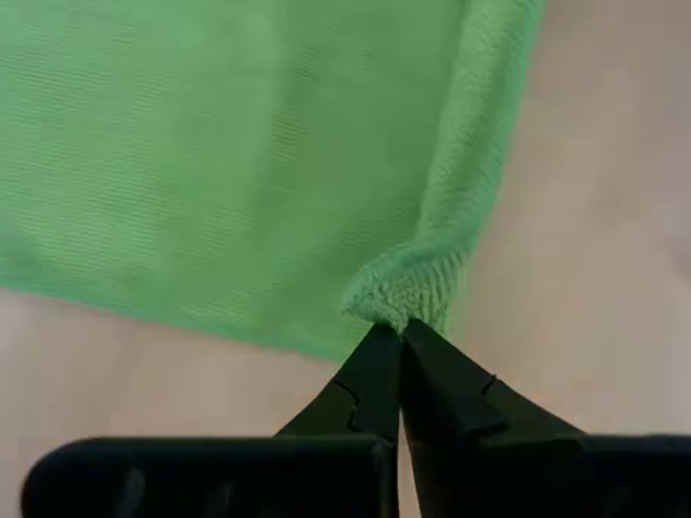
Operator: depth from camera for the spot at (382, 176)
Measure in mm.
Robot: 179 mm
Operator: Depth reading at the spot at (465, 323) (mm)?
Robot: 186 mm
Operator: How far away from the viewer does the spot at (513, 150) sit (mm)?
Robot: 196 mm
